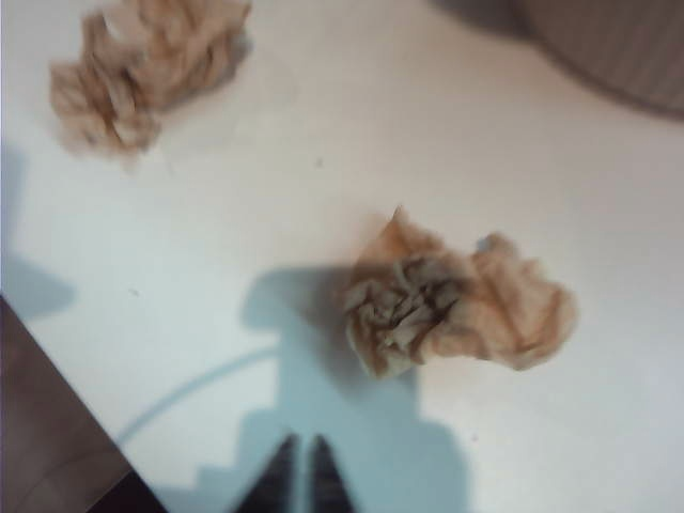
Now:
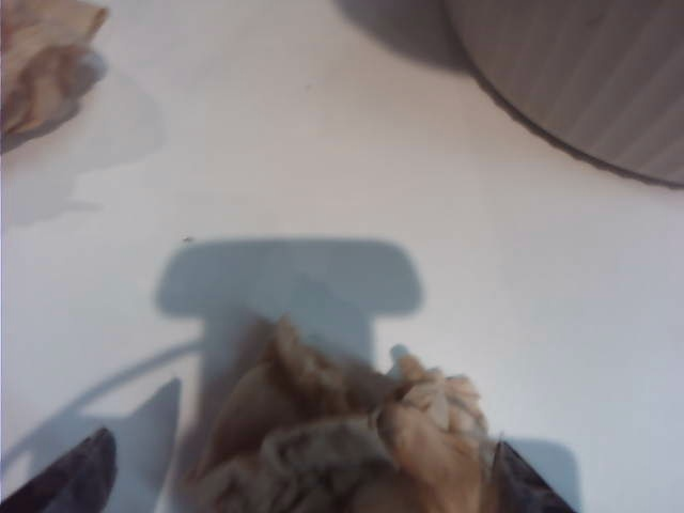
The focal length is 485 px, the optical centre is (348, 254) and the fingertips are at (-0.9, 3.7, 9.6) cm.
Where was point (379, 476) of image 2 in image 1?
[470, 296]
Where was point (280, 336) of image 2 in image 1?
[398, 217]
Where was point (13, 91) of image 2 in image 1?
[200, 59]
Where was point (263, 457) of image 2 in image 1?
[392, 274]
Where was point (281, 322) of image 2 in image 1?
[397, 209]
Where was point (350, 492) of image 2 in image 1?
[449, 304]
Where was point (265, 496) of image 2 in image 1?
[390, 304]
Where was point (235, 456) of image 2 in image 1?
[370, 278]
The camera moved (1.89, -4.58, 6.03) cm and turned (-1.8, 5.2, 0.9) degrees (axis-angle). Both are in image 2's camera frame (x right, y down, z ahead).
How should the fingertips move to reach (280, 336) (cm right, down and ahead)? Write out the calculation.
Same point in image 1: (398, 217)
Lens distortion: small
Corrected for the turn = (398, 217) rotated by (1.8, -5.2, -0.9) degrees = (353, 201)
Shift in y = 201 - 336 = -135 px
Pixels from centre = 201 - 254 = -53 px
Depth = (focal length * move down - pixels from centre * move ahead) / shift = (485 * (-4.58) - (-53) * 6.03) / (-135) = (-2221.3 - (-319.59)) / (-135) = -1901.71 / (-135) = 14.1 cm
Right of the camera = (x - centre x) * depth / focal length = (280 - 348) * 14.1 / 485 = -2.0 cm
Down from the camera = (y - centre y) * depth / focal length = (336 - 254) * 14.1 / 485 = 2.4 cm
Offset = (right, down, depth) - fingertips = (-2.0, 2.4, 14.1) - (-0.9, 3.7, 9.6) = (-1.1, -1.3, 4.5) cm
Is that point where the fingertips would close? no
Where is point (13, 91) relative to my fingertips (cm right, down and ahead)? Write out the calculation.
Same point in image 1: (200, 59)
Lens distortion: small
Corrected for the turn = (200, 59) rotated by (1.8, -5.2, -0.9) degrees = (145, 37)
Shift in x = 145 - 13 = 132 px
Pixels from centre = 145 - 348 = -203 px
Depth = (focal length * move right - pixels from centre * move ahead) / shift = (485 * 1.89 - (-203) * 6.03) / 132 = (916.65 - (-1224.09)) / 132 = 2140.74 / 132 = 16.2 cm
Right of the camera = (x - centre x) * depth / focal length = (13 - 348) * 16.2 / 485 = -11.2 cm
Down from the camera = (y - centre y) * depth / focal length = (91 - 254) * 16.2 / 485 = -5.4 cm
Offset = (right, down, depth) - fingertips = (-11.2, -5.4, 16.2) - (-0.9, 3.7, 9.6) = (-10.3, -9.1, 6.6) cm
Is that point where the fingertips would close? no
